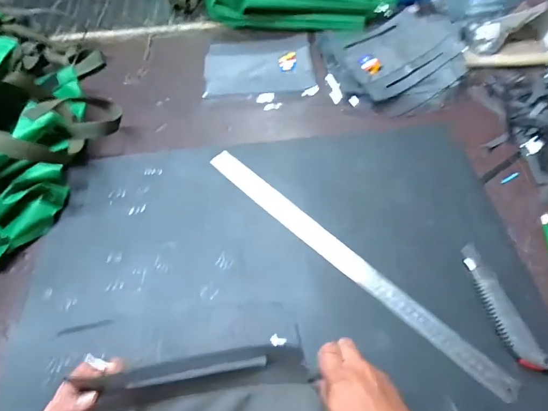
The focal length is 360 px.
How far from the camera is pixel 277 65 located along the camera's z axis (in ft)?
2.55

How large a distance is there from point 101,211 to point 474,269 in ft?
1.82

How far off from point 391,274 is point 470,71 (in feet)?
1.46

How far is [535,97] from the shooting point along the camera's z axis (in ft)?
2.10

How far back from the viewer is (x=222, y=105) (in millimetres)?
733

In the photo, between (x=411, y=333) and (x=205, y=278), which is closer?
(x=411, y=333)

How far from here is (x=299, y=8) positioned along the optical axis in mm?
833

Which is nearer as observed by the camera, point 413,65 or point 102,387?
point 102,387

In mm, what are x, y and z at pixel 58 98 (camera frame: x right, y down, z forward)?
(-358, -178, 632)

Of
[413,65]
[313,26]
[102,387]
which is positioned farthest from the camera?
[313,26]

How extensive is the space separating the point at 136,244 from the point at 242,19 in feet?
1.97

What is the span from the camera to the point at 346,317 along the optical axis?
17.88 inches

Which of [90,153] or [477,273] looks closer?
[477,273]

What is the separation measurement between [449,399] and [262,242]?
11.65 inches

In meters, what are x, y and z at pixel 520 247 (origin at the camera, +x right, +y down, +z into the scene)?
(0.350, 0.060, 0.497)

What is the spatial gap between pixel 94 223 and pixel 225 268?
0.734ft

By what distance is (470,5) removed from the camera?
2.381 feet

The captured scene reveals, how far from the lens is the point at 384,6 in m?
0.79

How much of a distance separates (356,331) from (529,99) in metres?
0.55

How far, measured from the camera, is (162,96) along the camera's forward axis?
0.73 meters

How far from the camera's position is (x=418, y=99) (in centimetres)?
66.7

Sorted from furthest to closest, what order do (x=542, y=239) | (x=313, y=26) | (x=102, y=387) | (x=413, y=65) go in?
(x=313, y=26) > (x=413, y=65) > (x=542, y=239) > (x=102, y=387)

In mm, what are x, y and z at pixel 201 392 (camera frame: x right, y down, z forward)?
(-68, 177, 349)
